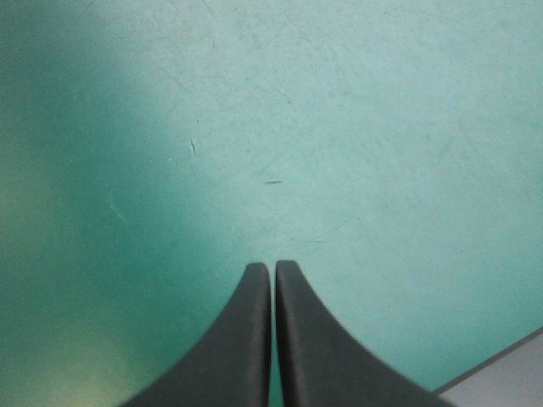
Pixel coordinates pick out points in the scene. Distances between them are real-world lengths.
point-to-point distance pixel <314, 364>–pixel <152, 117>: 204 millimeters
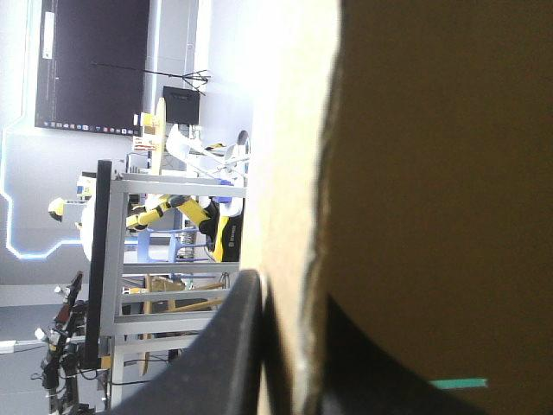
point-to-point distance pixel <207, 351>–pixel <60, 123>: 5515 millimeters
